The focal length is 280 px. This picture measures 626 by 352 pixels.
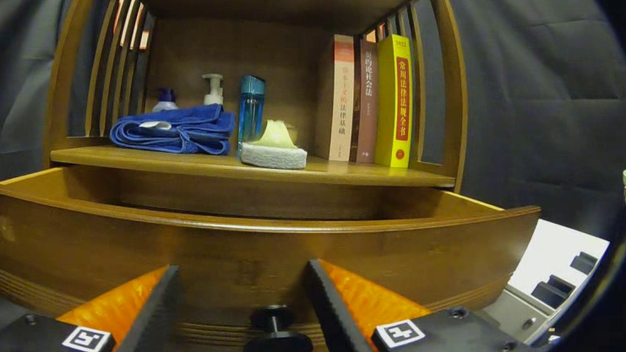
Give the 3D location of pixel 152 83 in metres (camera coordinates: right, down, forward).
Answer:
(-0.376, -0.260, 0.549)

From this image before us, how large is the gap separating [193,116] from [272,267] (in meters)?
0.35

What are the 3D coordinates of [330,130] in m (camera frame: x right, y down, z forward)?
(0.036, -0.097, 0.518)

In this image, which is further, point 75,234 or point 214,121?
point 214,121

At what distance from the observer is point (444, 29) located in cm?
36.3

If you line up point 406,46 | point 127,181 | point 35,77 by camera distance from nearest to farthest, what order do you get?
point 127,181 → point 406,46 → point 35,77

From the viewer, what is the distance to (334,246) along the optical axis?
0.16m

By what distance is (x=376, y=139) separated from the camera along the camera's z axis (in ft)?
1.77

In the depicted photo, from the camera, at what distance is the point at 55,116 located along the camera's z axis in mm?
221

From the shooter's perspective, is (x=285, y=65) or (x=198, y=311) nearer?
(x=198, y=311)

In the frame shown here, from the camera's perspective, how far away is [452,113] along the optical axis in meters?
0.38

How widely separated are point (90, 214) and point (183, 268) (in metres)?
0.07

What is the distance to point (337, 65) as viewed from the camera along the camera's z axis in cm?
50.2

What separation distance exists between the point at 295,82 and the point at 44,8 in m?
1.10

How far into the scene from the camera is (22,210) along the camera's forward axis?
10.3cm

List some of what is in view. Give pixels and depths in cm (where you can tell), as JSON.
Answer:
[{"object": "folded blue towel", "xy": [176, 129], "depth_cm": 35.3}, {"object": "dark round knob", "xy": [275, 337]}, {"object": "wooden drawer", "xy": [231, 251], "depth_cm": 14.2}, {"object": "countertop", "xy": [163, 159], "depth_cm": 28.6}, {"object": "blue bottle", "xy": [250, 107], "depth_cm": 57.1}]

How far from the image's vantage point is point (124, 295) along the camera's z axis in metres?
0.09

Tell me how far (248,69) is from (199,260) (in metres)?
0.60
